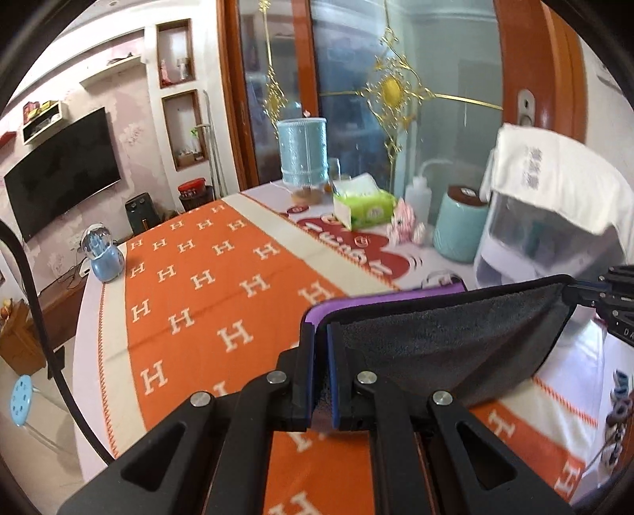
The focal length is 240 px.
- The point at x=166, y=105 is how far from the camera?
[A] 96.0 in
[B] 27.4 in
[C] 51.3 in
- C
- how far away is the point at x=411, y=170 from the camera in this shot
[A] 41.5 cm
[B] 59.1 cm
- B
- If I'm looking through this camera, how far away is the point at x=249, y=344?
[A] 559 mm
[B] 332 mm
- B
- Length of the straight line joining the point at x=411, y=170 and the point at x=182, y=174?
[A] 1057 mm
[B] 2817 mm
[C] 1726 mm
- C
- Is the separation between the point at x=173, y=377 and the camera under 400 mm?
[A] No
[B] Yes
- B
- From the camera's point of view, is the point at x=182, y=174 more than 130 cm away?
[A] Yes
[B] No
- A
